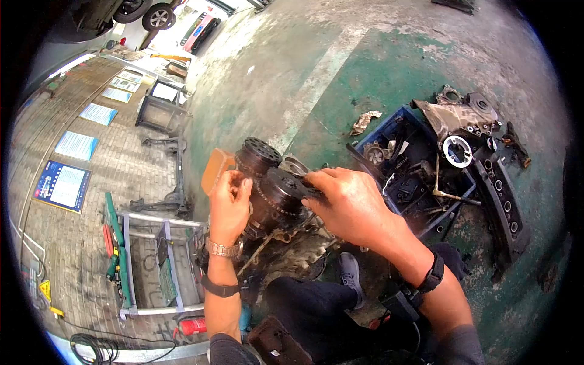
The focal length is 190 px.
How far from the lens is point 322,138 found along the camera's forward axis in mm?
948

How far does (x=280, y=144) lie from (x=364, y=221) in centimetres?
100.5

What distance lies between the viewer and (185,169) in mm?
2139

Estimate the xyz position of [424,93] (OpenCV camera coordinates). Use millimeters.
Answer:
(614, -433, 626)

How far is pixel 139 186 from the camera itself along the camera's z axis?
1.54 meters

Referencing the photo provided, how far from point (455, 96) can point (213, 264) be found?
3.259 ft

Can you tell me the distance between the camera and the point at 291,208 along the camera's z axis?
0.30 metres

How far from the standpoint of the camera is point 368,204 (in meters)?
0.20

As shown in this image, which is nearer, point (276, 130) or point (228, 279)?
point (228, 279)

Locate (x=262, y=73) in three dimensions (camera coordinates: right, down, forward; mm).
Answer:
(-285, -1057, 1495)

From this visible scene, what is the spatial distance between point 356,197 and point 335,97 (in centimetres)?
91.6

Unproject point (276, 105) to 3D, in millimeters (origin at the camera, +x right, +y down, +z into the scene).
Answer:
(-112, -578, 1238)

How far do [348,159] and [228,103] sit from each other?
4.989 feet

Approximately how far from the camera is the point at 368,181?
0.714ft

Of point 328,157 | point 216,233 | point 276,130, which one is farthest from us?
point 276,130

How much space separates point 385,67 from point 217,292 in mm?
1178

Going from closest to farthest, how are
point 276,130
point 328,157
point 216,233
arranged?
1. point 216,233
2. point 328,157
3. point 276,130

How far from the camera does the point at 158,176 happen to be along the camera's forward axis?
1901 mm

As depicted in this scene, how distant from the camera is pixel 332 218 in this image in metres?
0.21

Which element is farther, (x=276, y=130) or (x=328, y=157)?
(x=276, y=130)

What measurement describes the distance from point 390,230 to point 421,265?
67mm

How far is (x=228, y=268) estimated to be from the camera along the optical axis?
0.28m
